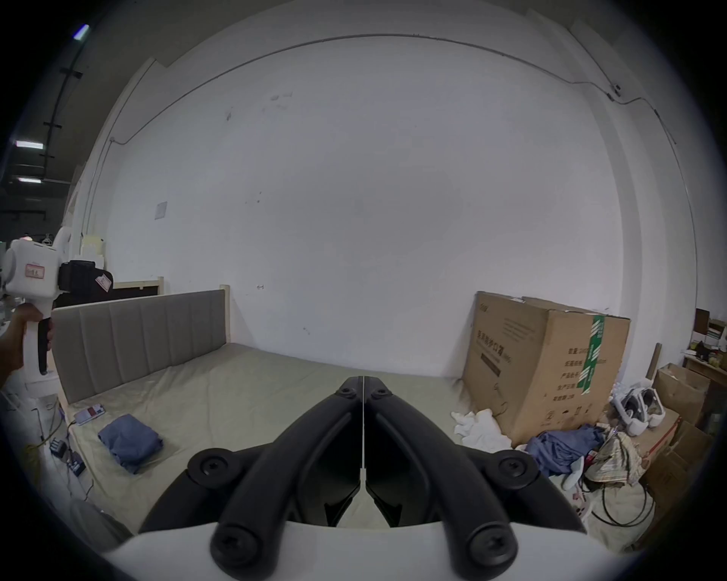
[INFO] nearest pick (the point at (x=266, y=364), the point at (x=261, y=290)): point at (x=266, y=364)
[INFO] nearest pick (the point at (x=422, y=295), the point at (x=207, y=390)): point at (x=207, y=390)
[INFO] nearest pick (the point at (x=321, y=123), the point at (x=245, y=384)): point at (x=245, y=384)
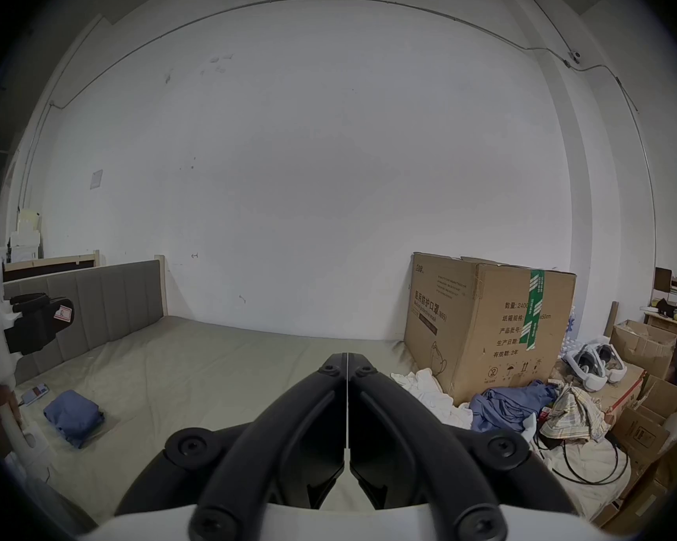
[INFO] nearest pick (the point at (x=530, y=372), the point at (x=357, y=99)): point at (x=530, y=372)
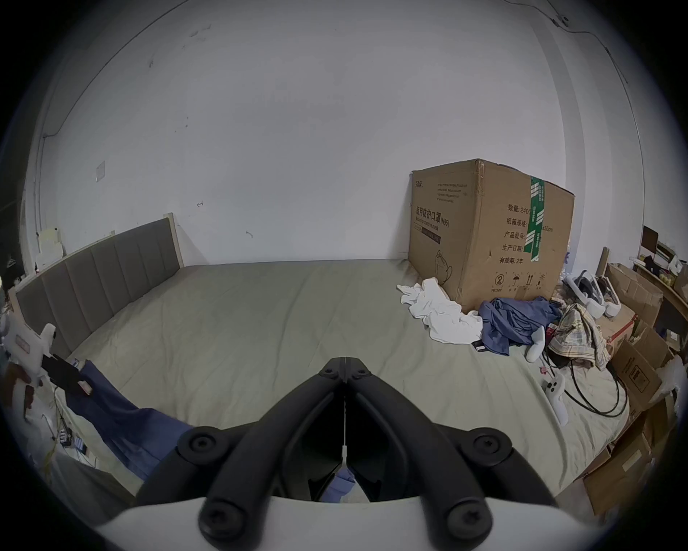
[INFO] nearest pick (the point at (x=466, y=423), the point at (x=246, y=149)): point at (x=466, y=423)
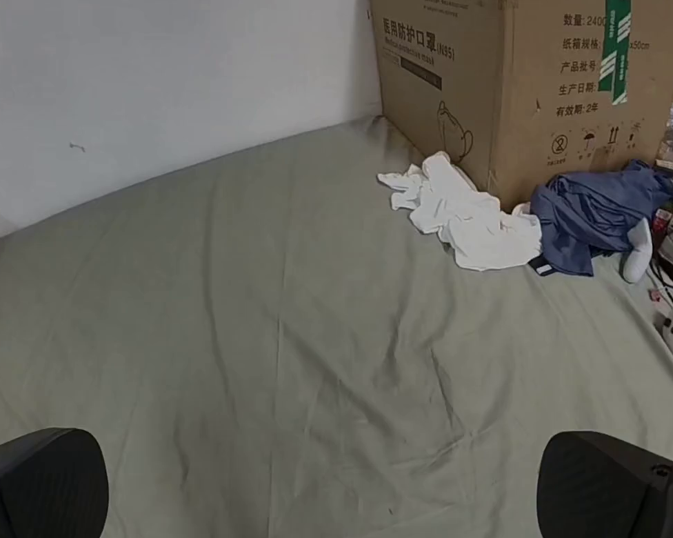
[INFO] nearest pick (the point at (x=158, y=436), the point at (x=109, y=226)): point at (x=158, y=436)
